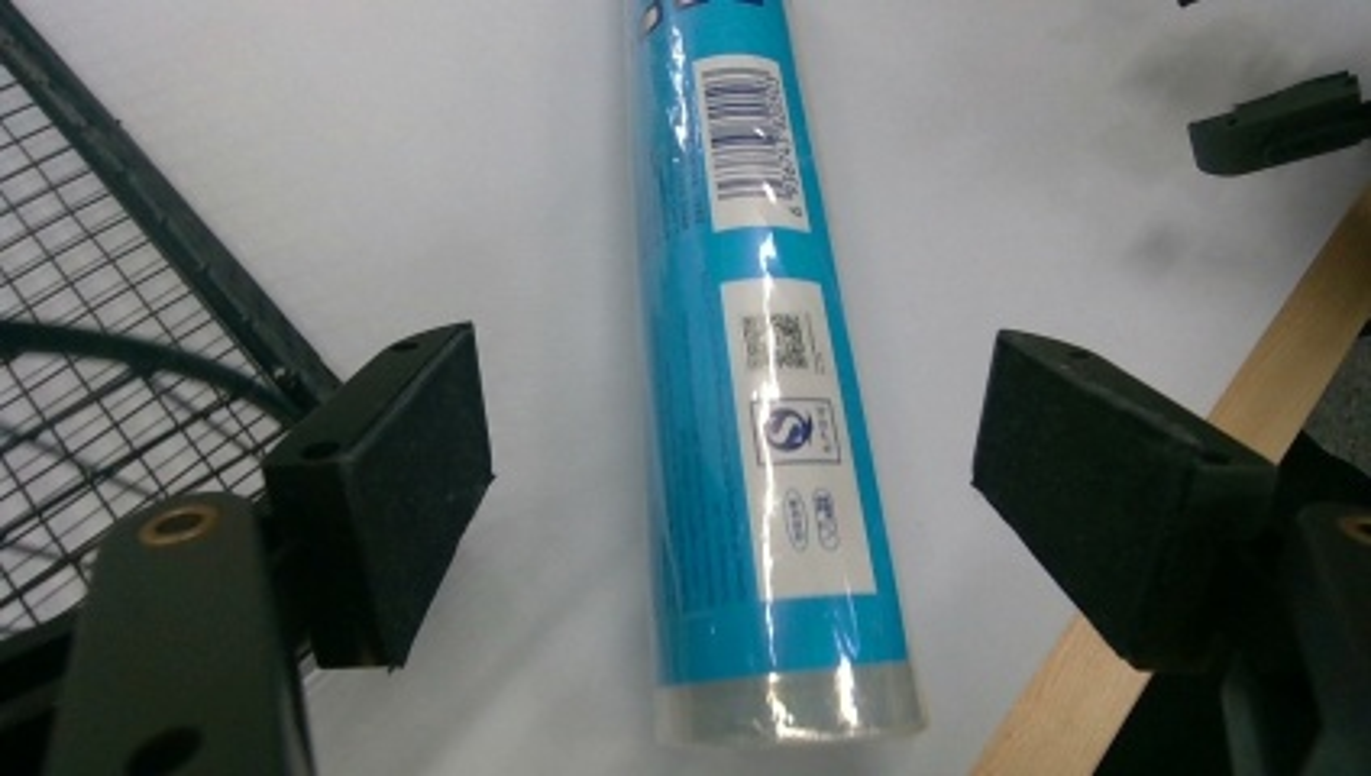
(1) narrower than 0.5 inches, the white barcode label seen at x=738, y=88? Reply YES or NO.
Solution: NO
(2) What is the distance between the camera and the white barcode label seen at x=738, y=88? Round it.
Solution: It's roughly 19 centimetres from the lens.
